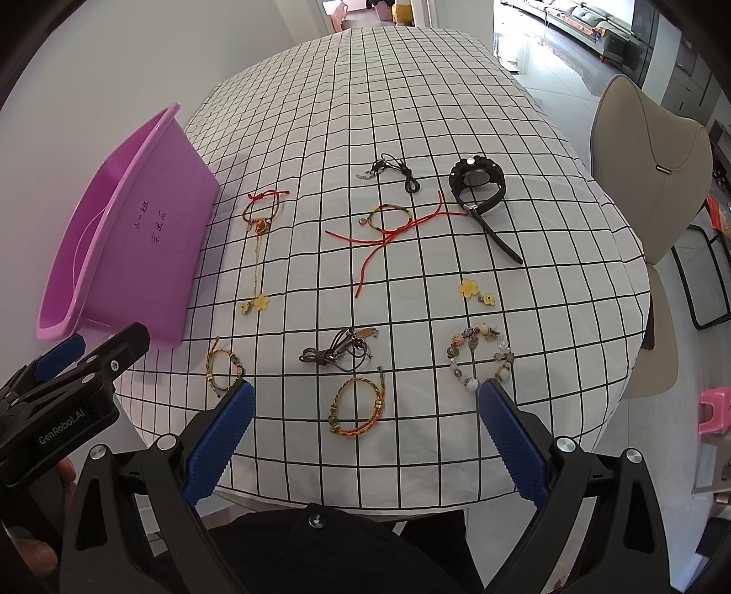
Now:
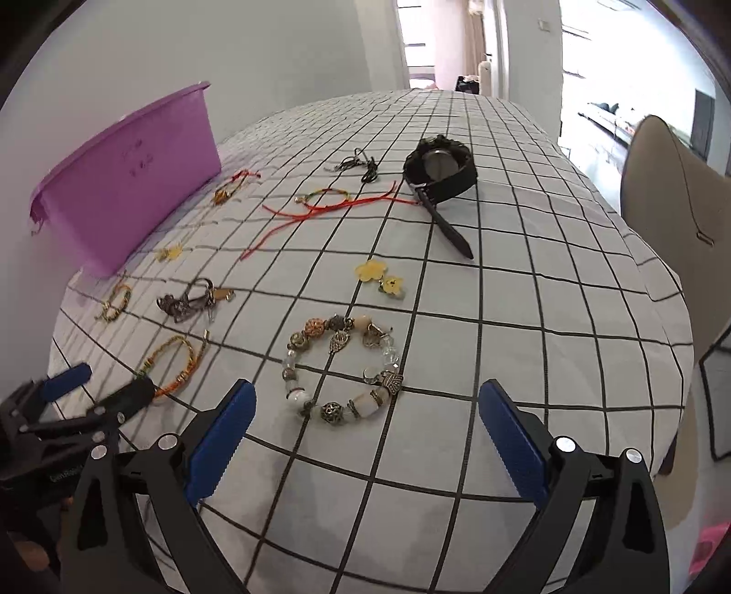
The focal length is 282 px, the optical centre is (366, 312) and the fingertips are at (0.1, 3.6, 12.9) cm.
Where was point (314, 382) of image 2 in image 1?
[470, 370]
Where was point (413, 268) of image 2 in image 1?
[491, 279]
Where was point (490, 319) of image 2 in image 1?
[541, 305]
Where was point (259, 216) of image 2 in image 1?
[333, 245]
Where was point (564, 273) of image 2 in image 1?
[571, 259]
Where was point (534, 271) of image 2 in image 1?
[555, 263]
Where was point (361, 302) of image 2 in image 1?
[472, 312]
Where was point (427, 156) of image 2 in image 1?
[467, 174]
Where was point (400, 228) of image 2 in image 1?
[466, 243]
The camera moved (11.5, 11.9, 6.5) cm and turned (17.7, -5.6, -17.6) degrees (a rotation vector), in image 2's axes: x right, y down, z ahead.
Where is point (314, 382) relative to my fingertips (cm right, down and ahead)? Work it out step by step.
In image 1: (470, 370)
Lens distortion: too large to triangulate
Estimated depth ≈ 14.0 cm
Right of the camera ≈ -2.7 cm
Down from the camera ≈ 3.6 cm
Offset = (right, down, depth) - fingertips = (-2.7, 3.6, 14.0) - (0.1, 3.6, 12.9) = (-2.8, 0.0, 1.1) cm
Would closing now pinch that exact spot? maybe
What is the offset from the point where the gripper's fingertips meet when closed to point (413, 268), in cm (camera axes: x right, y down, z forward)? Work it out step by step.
In image 1: (491, 279)
Lens distortion: small
Corrected for the turn = (491, 279) rotated by (-17.7, 5.6, 17.6) degrees = (521, 414)
Shift in y = 414 - 268 = 146 px
Pixels from centre = 414 - 312 = 102 px
Depth = (focal length × move down - pixels from centre × move ahead) / shift = (282 × 11.9 - 102 × 6.5) / 146 = (3355.8 - 663) / 146 = 2692.8 / 146 = 18.4 cm
Right of the camera = (x - centre x) × depth / focal length = (413 - 366) × 18.4 / 282 = 3.1 cm
Down from the camera = (y - centre y) × depth / focal length = (268 - 312) × 18.4 / 282 = -2.9 cm
Offset = (right, down, depth) - fingertips = (3.1, -2.9, 18.4) - (0.1, 3.6, 12.9) = (3.0, -6.5, 5.5) cm
Would closing now pinch that exact spot? no
